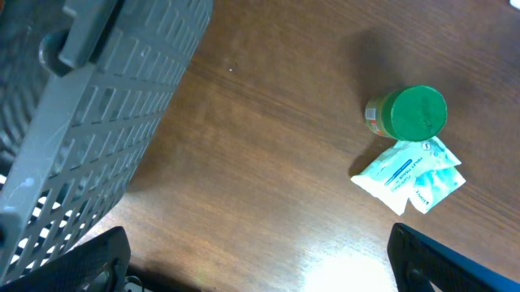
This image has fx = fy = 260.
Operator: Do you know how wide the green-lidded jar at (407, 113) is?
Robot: Approx. 6.1 cm.
